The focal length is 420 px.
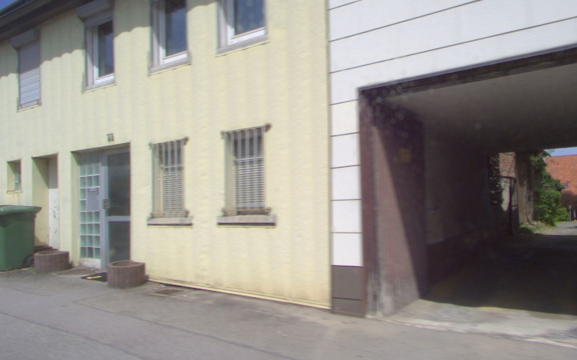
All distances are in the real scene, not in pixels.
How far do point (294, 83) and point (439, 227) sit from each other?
317 centimetres

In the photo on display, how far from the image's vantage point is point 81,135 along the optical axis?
25.2 feet

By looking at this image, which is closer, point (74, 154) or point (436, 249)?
point (436, 249)

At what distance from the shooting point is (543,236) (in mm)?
12675

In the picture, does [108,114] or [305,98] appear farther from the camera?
[108,114]

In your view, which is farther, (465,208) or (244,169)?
(465,208)

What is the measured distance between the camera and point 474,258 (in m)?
8.11

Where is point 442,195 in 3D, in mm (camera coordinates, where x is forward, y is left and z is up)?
(6837, -2561, -254)

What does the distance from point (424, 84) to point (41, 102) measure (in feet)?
24.6

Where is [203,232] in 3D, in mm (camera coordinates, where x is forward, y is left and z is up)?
(5872, 1150, -694)

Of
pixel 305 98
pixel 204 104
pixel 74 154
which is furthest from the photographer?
pixel 74 154

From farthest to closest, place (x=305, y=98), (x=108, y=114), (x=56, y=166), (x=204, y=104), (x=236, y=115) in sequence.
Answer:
(x=56, y=166), (x=108, y=114), (x=204, y=104), (x=236, y=115), (x=305, y=98)

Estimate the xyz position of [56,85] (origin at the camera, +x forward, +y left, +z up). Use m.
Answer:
(8.13, 4.23, 1.67)

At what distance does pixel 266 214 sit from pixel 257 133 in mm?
1012

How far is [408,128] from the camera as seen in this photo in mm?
5164

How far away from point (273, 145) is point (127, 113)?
295 cm

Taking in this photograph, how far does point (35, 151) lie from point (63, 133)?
3.47ft

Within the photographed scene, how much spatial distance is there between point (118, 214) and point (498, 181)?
10.5 m

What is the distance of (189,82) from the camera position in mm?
6190

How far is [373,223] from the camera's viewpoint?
14.6ft

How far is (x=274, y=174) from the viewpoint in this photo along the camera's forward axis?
206 inches

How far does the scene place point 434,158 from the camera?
21.6ft

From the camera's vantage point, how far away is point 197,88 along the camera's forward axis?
608cm
